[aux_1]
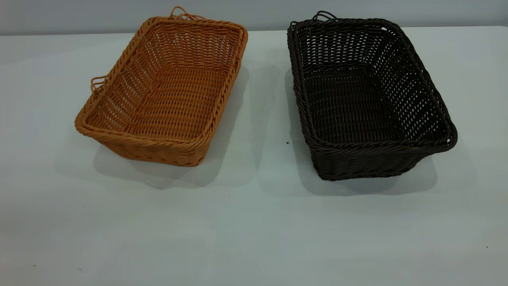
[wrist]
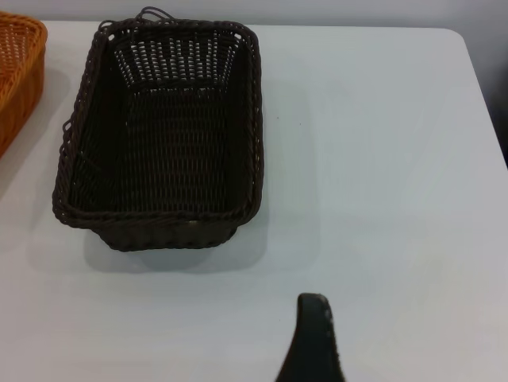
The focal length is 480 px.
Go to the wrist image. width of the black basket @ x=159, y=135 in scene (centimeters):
21.1
